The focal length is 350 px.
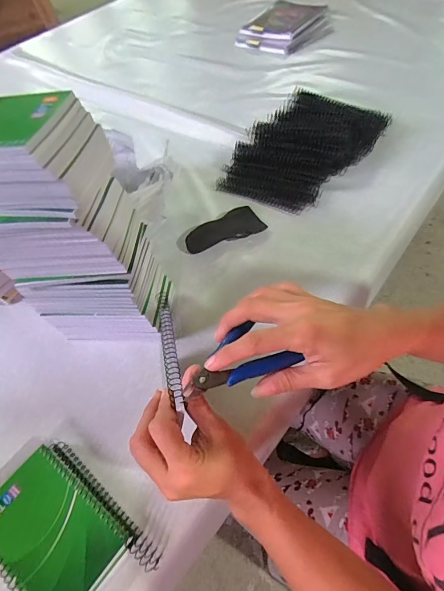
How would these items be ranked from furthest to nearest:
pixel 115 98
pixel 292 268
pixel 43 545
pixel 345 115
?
1. pixel 115 98
2. pixel 345 115
3. pixel 292 268
4. pixel 43 545

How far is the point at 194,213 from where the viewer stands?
1.872 ft

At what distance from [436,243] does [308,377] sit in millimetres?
1479

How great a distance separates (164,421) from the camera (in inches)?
9.96

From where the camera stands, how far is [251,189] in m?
0.571

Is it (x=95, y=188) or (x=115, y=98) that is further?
(x=115, y=98)

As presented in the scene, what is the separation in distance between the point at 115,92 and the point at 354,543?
0.922m

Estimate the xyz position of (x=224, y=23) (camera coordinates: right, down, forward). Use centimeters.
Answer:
(0.5, -81.5, 107.3)

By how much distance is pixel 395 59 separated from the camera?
77.3 cm

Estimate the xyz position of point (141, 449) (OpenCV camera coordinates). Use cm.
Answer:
(-6.1, 11.6, 25.8)

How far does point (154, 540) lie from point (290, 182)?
498mm

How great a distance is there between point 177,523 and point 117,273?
247 mm

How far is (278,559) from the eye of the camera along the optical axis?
27.3 centimetres

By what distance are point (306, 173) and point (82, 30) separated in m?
1.093

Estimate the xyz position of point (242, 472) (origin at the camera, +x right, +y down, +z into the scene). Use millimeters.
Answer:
(16, 142, 275)

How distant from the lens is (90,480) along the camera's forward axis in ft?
1.103

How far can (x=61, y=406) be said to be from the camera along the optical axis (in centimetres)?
39.6

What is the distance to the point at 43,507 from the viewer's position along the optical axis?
31.6 centimetres

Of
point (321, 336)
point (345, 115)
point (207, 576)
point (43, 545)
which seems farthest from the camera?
point (207, 576)

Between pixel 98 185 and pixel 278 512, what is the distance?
318 mm

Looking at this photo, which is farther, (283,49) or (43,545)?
(283,49)

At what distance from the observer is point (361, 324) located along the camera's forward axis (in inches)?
10.77

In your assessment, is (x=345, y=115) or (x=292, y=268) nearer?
(x=292, y=268)
